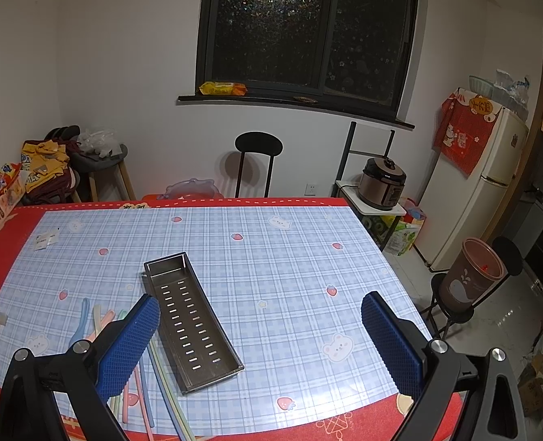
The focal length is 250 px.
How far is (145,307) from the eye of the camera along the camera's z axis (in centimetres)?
9.6

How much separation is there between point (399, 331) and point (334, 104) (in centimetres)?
159.7

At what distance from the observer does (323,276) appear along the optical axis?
56.8 cm

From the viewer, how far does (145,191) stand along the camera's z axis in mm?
1420

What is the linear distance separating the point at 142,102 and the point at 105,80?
0.893 feet

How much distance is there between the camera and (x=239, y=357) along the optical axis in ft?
1.272

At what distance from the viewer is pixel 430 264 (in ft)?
5.533

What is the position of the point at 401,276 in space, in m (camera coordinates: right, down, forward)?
(0.958, 0.409, 1.623)

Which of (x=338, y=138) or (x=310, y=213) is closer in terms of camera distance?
(x=310, y=213)

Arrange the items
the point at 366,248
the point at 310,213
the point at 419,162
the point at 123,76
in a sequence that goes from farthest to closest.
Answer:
the point at 419,162 → the point at 123,76 → the point at 310,213 → the point at 366,248

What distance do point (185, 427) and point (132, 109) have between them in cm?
141.8

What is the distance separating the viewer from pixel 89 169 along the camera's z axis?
3.125 feet

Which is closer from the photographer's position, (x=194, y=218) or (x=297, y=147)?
(x=194, y=218)

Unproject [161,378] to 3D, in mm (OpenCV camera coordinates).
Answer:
(-180, 265, 324)

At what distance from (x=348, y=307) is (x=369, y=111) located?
145.8cm

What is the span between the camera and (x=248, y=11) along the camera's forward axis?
1.018 metres

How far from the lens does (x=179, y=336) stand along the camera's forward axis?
39.9 cm

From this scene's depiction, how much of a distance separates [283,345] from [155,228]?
1.452ft

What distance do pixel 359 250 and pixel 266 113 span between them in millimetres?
1000

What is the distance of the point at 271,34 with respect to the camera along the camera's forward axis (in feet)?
3.724

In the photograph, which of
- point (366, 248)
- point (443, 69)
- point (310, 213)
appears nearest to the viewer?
point (366, 248)

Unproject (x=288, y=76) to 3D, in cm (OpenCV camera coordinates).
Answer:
(11.0, -86.4, 131.5)
